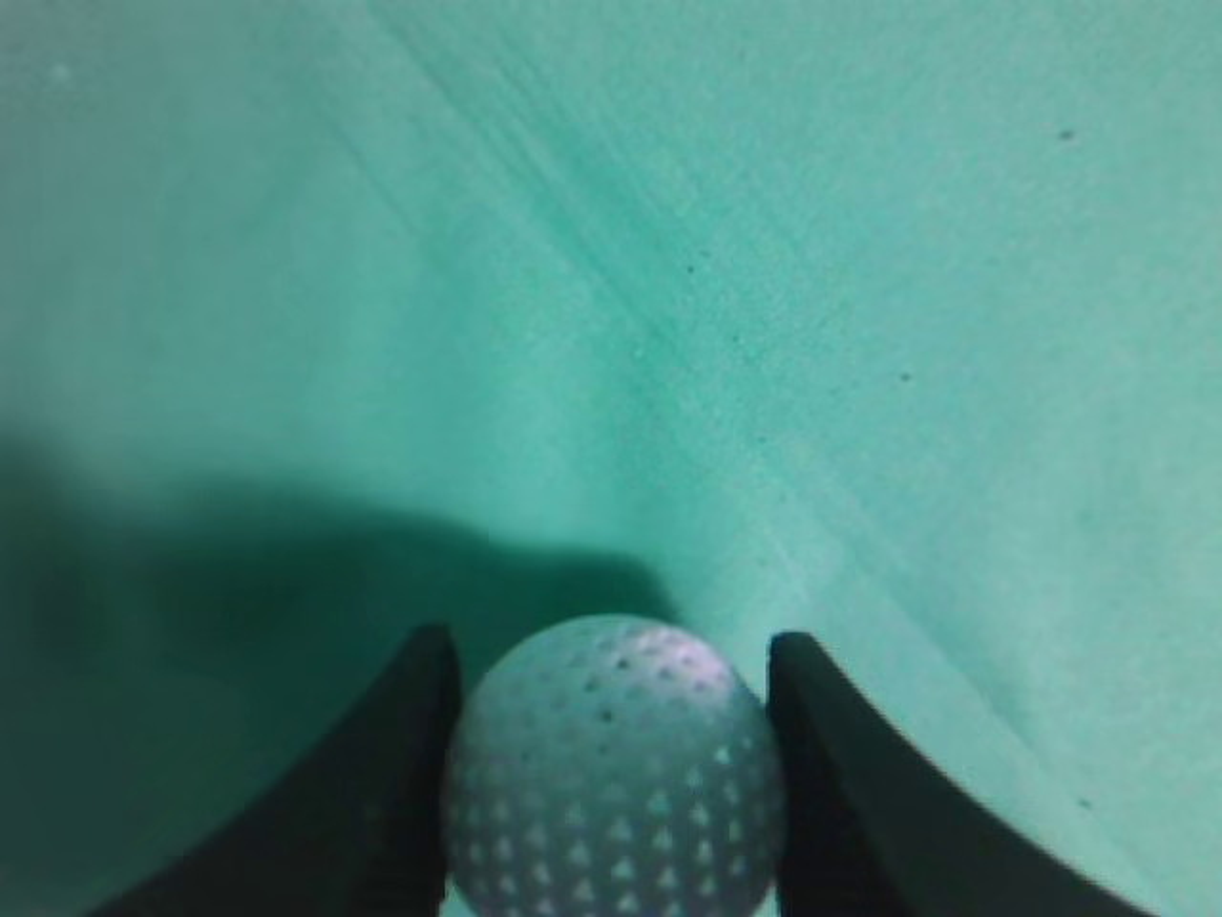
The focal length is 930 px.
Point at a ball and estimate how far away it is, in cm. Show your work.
Pixel: (613, 788)
Endpoints: (447, 766), (779, 766)
Size in the image = 779 - 447 = 332 px
Actual size ≈ 3.5 cm
Depth = focal length * actual size / size in the image = 930 * 3.5 / 332 = 9.8 cm
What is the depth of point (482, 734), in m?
0.100
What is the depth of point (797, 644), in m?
0.111
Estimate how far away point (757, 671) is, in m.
0.133
